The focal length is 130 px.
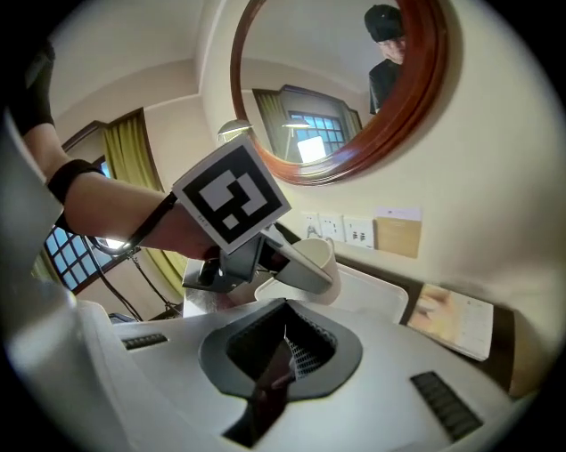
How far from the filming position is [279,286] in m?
0.363

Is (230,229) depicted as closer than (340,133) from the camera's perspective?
Yes

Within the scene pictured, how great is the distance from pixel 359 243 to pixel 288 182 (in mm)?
313

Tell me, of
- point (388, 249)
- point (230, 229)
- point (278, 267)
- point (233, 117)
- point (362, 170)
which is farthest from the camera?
point (233, 117)

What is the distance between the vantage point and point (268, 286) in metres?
0.371

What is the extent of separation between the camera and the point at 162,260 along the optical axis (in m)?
1.072

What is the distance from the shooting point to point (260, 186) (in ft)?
0.298

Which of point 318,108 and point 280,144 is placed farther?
point 280,144

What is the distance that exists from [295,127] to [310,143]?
7.8cm

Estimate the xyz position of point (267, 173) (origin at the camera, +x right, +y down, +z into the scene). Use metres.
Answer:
(-0.011, -0.036, 0.089)

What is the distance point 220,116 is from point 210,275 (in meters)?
1.103

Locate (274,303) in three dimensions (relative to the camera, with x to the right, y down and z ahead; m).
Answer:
(-0.007, 0.060, 0.094)

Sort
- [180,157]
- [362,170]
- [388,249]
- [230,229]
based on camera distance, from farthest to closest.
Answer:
[180,157] → [388,249] → [362,170] → [230,229]

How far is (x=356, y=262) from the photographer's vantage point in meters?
0.380

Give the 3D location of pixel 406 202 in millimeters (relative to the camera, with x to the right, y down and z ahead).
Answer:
(251, -50, 212)

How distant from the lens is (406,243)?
0.240 meters

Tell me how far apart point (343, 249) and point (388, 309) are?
23.8 cm

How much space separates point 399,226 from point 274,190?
0.306 meters

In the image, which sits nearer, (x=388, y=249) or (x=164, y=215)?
(x=164, y=215)

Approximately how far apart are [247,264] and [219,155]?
87 millimetres

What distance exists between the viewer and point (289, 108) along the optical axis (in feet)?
1.073

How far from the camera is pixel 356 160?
24.6cm

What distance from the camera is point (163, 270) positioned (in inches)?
42.38
